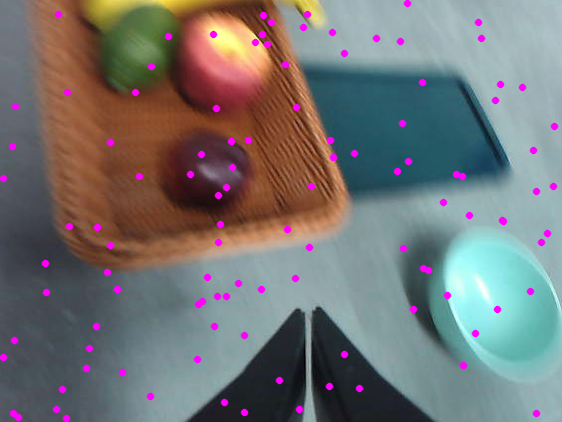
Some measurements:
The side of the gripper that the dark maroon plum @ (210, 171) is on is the left.
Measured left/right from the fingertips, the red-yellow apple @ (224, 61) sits 6.6 cm to the left.
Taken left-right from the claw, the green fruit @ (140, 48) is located 12.8 cm to the left.
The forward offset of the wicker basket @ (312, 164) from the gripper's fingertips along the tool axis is 24.8 cm.
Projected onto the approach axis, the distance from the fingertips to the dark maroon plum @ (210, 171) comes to 19.5 cm.
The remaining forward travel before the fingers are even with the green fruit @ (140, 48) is 25.6 cm.
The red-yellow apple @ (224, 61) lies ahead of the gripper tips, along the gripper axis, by 25.6 cm.
